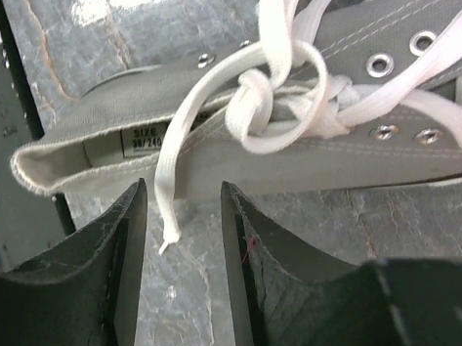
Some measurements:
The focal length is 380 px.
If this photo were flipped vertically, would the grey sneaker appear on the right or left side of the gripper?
right
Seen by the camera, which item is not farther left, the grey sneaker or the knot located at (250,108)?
the grey sneaker
